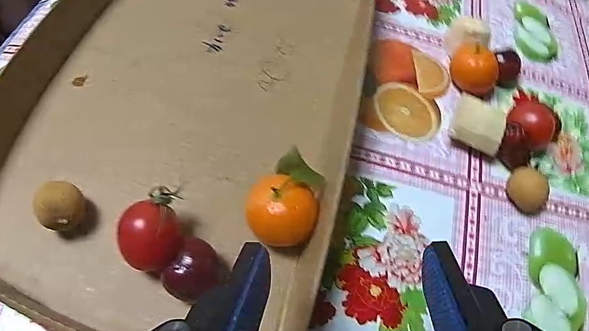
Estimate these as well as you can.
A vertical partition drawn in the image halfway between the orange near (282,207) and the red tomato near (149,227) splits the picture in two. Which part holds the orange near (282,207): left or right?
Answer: right
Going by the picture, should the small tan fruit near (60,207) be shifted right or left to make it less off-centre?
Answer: right
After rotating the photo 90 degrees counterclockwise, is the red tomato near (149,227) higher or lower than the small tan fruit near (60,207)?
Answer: higher
